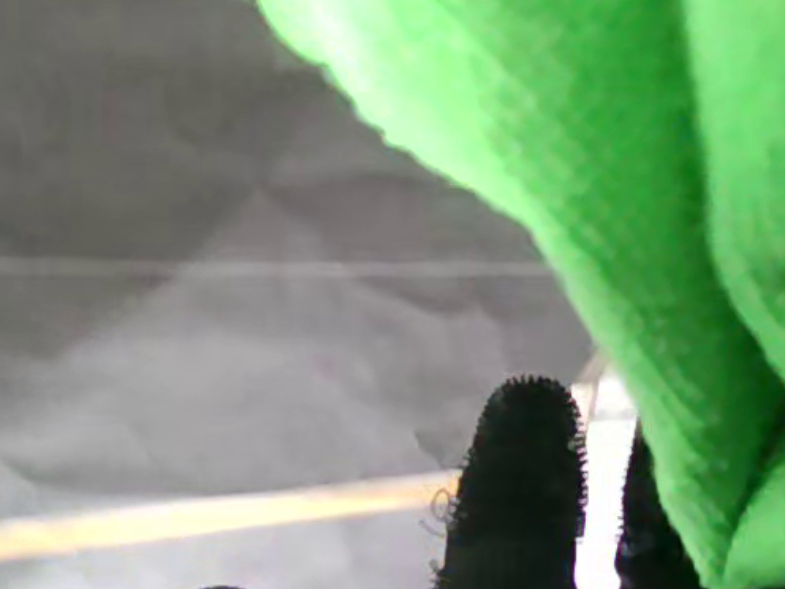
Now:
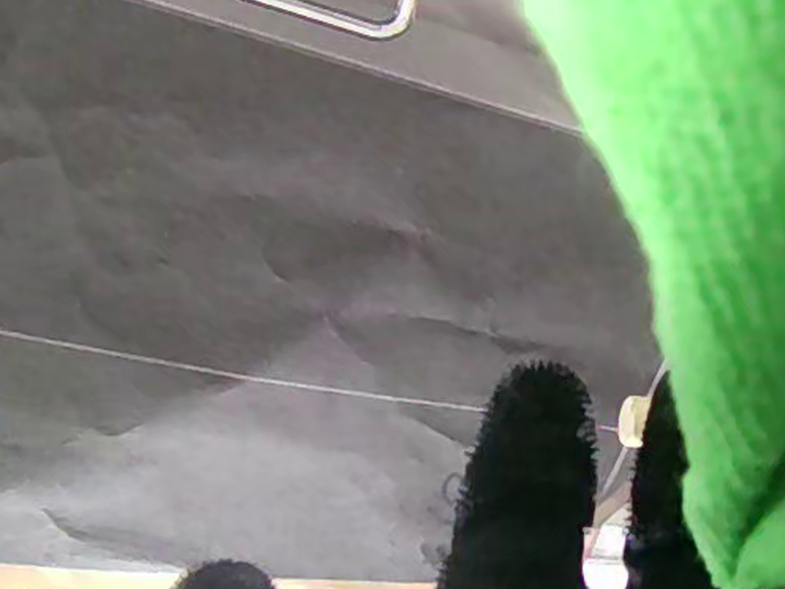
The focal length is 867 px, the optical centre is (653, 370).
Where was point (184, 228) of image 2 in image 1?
[73, 106]
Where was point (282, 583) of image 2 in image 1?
[275, 501]
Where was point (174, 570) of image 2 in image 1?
[156, 505]
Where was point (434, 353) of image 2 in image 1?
[382, 210]
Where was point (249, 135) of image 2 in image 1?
out of view
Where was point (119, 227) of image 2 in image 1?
[0, 115]
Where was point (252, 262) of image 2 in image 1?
[158, 134]
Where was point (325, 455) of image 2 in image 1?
[288, 346]
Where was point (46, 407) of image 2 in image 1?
out of view
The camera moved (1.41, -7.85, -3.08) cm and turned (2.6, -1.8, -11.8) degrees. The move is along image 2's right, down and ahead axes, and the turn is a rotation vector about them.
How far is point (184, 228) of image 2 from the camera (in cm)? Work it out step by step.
In image 1: (73, 106)
Lens distortion: small
Corrected for the turn = (73, 106) rotated by (-2.6, 1.8, 11.8) degrees = (179, 47)
Shift in y = 47 - 228 = -181 px
Pixels from centre = 47 - 370 = -323 px
Depth = (focal length · move down - pixels from centre · move ahead) / shift = (867 · (-7.85) - (-323) · (-3.08)) / (-181) = (-6805.95 - 994.84) / (-181) = -7800.79 / (-181) = 43.1 cm
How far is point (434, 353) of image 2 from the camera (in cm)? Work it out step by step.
In image 1: (382, 210)
Lens distortion: small
Corrected for the turn = (382, 210) rotated by (-2.6, 1.8, 11.8) degrees = (447, 203)
Shift in y = 203 - 353 = -150 px
Pixels from centre = 203 - 370 = -167 px
Depth = (focal length · move down - pixels from centre · move ahead) / shift = (867 · (-7.85) - (-167) · (-3.08)) / (-150) = (-6805.95 - 514.36) / (-150) = -7320.31 / (-150) = 48.8 cm
